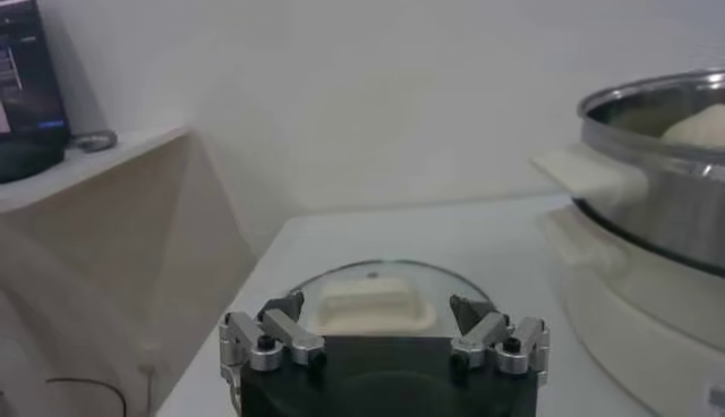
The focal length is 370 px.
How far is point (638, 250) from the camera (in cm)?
24.9
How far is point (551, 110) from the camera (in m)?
0.602
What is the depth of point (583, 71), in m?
0.573
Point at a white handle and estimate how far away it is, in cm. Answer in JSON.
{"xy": [600, 180], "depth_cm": 24.0}
